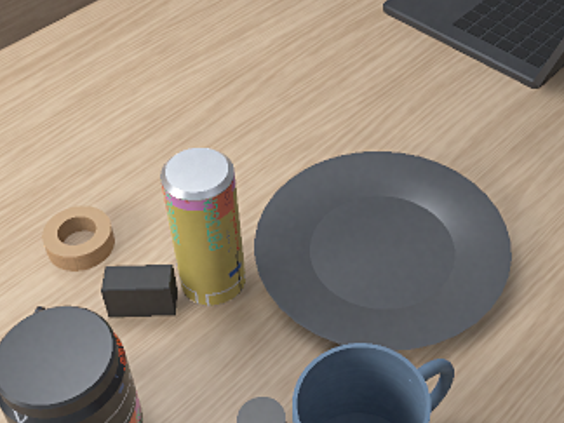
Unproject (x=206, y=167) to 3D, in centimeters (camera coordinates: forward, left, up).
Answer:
(64.7, 5.4, 3.2)

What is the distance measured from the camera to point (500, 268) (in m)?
0.725

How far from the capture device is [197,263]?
686 millimetres

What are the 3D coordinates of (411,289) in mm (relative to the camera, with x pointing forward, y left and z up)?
(727, -107, -64)

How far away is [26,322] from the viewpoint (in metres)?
0.603

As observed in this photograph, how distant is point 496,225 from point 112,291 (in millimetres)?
324

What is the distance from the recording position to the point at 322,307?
0.712 meters

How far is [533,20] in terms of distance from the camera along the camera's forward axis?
952 mm

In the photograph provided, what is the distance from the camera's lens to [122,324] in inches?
28.45

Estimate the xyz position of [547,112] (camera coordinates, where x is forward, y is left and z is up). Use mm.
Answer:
(871, -267, 100)

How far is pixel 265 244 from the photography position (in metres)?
0.753

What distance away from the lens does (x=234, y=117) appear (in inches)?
34.69

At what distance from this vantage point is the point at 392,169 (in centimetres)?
80.9
